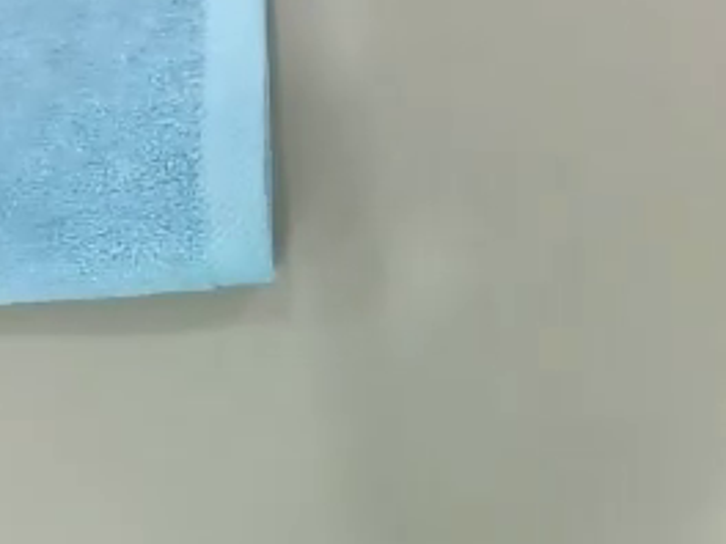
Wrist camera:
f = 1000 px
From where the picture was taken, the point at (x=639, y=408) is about 32.7 cm away.
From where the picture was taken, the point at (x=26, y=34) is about 30.7 cm away.
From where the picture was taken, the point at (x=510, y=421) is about 32.4 cm away.
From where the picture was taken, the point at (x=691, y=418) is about 32.9 cm away.
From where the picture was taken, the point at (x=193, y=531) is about 31.8 cm away.
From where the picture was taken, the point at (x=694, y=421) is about 32.9 cm away.
